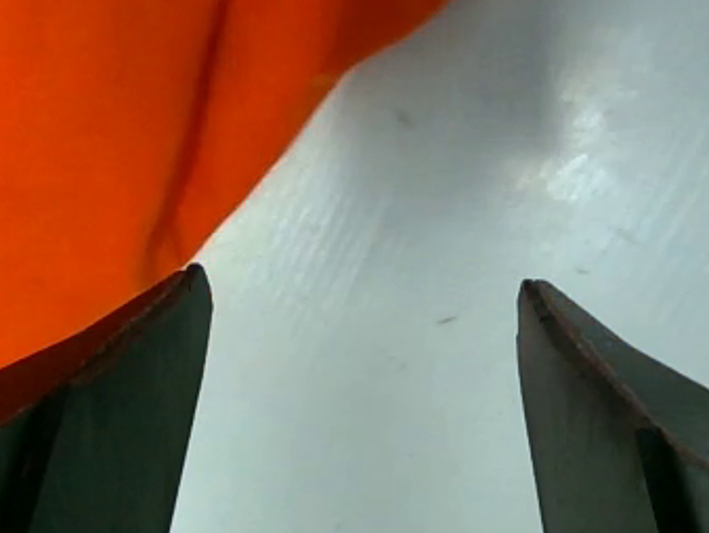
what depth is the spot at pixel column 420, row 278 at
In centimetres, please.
22.3 cm.
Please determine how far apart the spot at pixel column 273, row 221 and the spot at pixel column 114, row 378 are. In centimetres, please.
12.0 cm.
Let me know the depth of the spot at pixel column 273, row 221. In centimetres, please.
22.0 cm.
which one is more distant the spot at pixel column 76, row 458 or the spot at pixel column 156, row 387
The spot at pixel column 156, row 387.
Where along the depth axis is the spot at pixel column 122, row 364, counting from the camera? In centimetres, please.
10.6 cm.
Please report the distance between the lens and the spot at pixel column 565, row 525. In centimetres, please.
11.3 cm.
